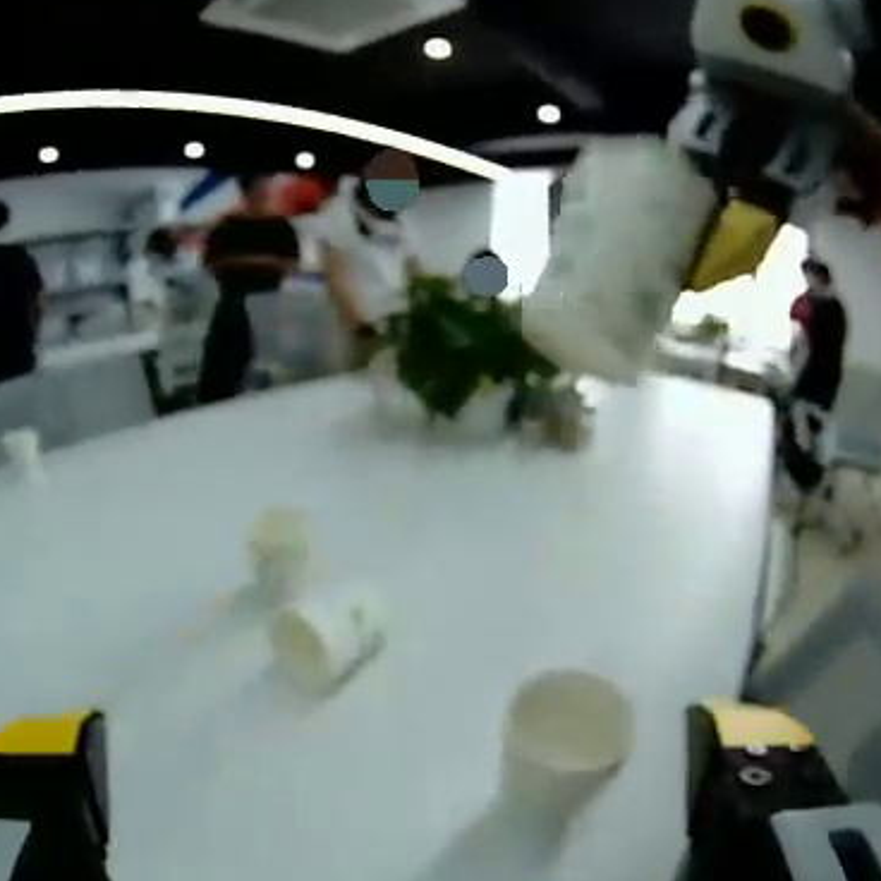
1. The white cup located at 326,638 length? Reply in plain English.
Measured end to end, the white cup located at 326,638 is approximately 4.7 inches.
